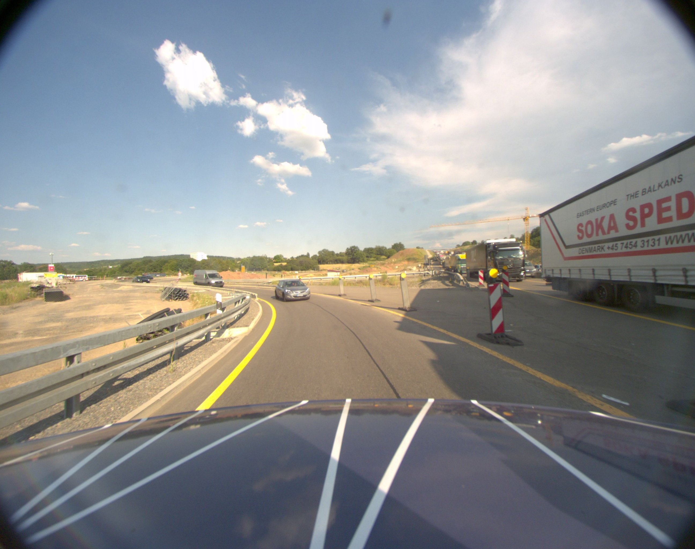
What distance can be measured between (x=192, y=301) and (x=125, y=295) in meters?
12.4

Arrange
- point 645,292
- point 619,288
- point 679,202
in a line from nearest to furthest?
point 679,202
point 645,292
point 619,288

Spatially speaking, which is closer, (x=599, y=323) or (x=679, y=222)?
(x=679, y=222)

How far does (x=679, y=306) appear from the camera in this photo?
20.6 feet

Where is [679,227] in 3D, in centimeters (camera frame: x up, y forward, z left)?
(110, 539, -731)

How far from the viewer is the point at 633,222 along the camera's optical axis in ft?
21.6

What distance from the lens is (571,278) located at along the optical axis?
9734 millimetres

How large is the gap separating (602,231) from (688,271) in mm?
2950

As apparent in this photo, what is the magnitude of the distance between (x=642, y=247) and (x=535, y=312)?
3158mm

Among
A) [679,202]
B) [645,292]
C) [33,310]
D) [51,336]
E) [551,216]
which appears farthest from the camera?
[33,310]

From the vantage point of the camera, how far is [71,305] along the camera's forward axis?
21910 mm

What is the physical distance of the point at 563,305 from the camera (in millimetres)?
9628

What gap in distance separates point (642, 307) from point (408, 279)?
3916 centimetres

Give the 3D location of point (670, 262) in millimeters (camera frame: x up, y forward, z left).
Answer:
(350, 5641, -7433)

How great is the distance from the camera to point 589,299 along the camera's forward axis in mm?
8882

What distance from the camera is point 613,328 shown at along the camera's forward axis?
20.0 ft

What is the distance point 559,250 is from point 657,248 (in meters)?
4.87

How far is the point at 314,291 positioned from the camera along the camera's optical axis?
24.4 metres

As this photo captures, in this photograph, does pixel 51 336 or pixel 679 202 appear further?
pixel 51 336

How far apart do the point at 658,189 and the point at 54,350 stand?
19934 mm

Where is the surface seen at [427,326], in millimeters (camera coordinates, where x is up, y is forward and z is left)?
(-1487, 7370, -2382)

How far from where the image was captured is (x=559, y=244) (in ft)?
34.3

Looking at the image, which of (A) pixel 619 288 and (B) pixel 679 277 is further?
(A) pixel 619 288
